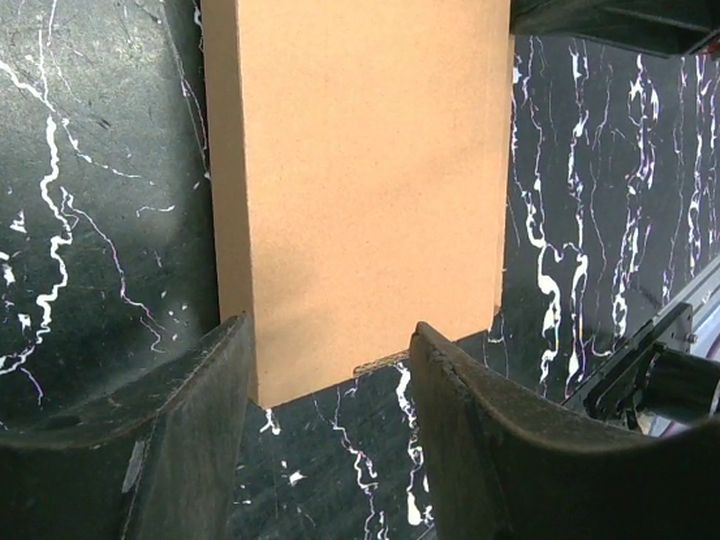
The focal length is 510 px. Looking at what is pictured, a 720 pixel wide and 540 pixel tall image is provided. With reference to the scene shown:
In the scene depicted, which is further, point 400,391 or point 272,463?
point 400,391

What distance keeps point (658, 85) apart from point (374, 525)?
384 millimetres

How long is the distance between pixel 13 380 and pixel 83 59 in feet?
0.328

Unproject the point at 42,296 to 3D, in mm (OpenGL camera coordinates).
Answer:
(-97, -8, -151)

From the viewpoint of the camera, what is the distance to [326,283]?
182 mm

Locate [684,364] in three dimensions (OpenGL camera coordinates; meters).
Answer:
(0.281, -0.082, -0.454)

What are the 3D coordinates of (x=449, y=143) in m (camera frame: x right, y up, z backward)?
(0.037, 0.052, -0.212)

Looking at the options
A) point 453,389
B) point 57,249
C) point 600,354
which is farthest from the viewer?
point 600,354

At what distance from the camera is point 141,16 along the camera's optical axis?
0.510ft

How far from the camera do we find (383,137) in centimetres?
18.7

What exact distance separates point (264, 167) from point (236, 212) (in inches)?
0.71

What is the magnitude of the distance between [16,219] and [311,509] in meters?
0.180

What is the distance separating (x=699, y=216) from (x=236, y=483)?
0.522m

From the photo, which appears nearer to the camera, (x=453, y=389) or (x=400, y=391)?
(x=453, y=389)

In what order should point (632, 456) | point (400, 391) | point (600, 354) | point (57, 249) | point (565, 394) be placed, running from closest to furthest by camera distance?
point (632, 456) → point (57, 249) → point (400, 391) → point (565, 394) → point (600, 354)

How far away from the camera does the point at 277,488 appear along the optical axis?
226mm

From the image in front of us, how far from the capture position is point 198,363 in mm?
103

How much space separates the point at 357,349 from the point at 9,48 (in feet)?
0.482

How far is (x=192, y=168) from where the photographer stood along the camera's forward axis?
175 mm

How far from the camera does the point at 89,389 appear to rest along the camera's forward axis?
0.165m

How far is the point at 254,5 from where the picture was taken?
147mm

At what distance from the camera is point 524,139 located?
0.988 feet
